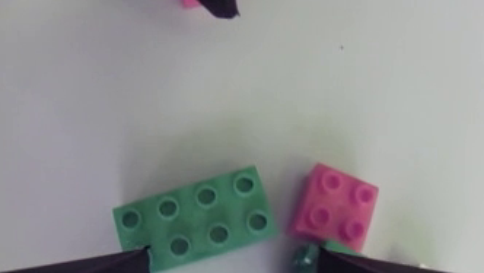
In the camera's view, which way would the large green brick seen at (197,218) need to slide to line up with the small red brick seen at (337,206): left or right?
Right
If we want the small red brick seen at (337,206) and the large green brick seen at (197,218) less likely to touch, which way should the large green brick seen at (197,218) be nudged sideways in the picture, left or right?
Left
